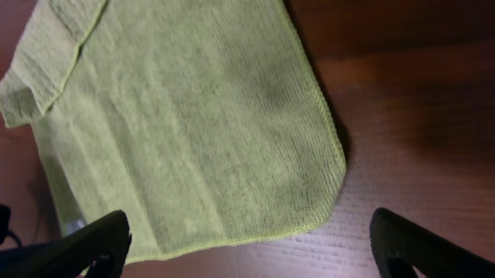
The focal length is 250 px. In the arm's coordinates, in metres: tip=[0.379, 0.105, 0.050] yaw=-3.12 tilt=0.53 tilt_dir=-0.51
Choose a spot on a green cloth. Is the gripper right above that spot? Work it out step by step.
Green cloth: at (162, 89)
Going straight down, the gripper lands at: (291, 181)
Error right in the picture ~ -0.097 m
Error up in the picture ~ 0.054 m
Picture right, in the arm's axes = (cos(yaw), sin(yaw)) = (cos(-3.12), sin(-3.12)) = (-1.000, -0.022)
Picture up, in the arm's axes = (-sin(yaw), cos(yaw)) = (0.022, -1.000)
Move = error right * picture right + error up * picture up = -0.097 * (-1.000, -0.022) + 0.054 * (0.022, -1.000) = (0.098, -0.052) m
Target = tip + move = (0.379, 0.105) + (0.098, -0.052) = (0.477, 0.053) m
Distance to move = sqrt(0.098**2 + (-0.052)**2) = 0.111 m
Lined up (within 0.02 m)? 0.111 >= 0.02, so no
